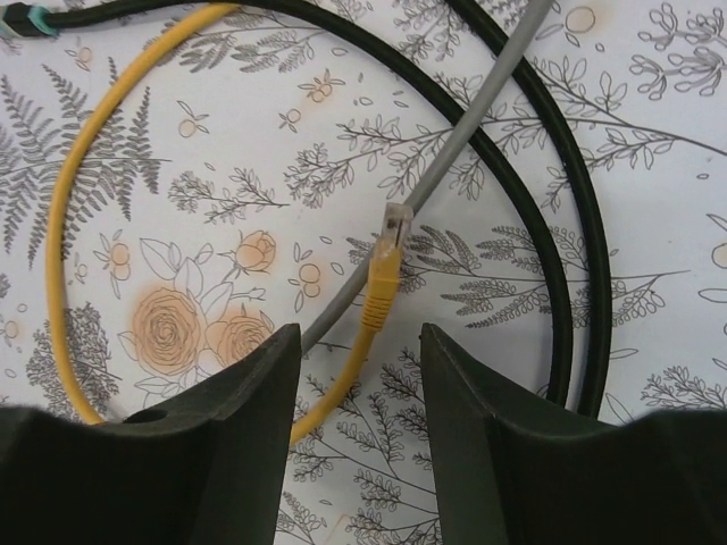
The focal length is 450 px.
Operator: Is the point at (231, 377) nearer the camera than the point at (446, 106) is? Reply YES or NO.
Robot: YES
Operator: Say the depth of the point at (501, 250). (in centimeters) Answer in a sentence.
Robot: Measured from the camera, the point at (501, 250) is 15.5 centimeters away.
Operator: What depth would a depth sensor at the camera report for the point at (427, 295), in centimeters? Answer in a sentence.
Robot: From the lens, the point at (427, 295) is about 16.3 centimeters away.
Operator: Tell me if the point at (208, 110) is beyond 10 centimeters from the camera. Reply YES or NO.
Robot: YES
